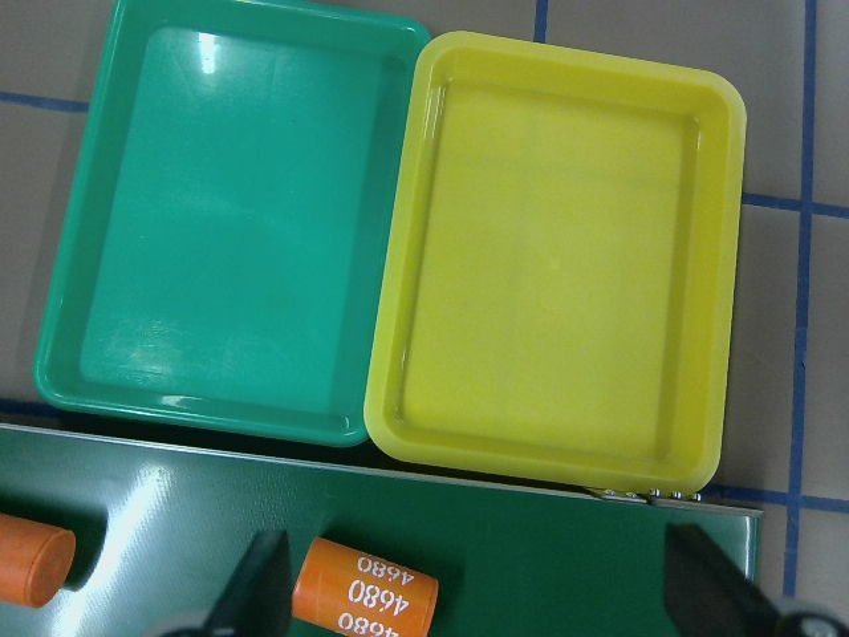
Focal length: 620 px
Q1. Before I pick it up, is the yellow tray at pixel (559, 292) wider than 38 centimetres?
Options: Yes | No
A1. No

Q2. please estimate depth for the orange cylinder at pixel (36, 551)
Options: 75.9 centimetres | 35.7 centimetres
A2. 35.7 centimetres

Q3. Using depth, how far is the green tray at pixel (216, 288) from the orange cylinder at pixel (36, 551)?
Options: 9.7 centimetres | 4.6 centimetres | 20.8 centimetres | 2.1 centimetres
A3. 20.8 centimetres

Q4. Depth reading at the yellow tray at pixel (559, 292)?
Options: 78.9 centimetres | 48.5 centimetres | 18.3 centimetres | 29.8 centimetres
A4. 48.5 centimetres

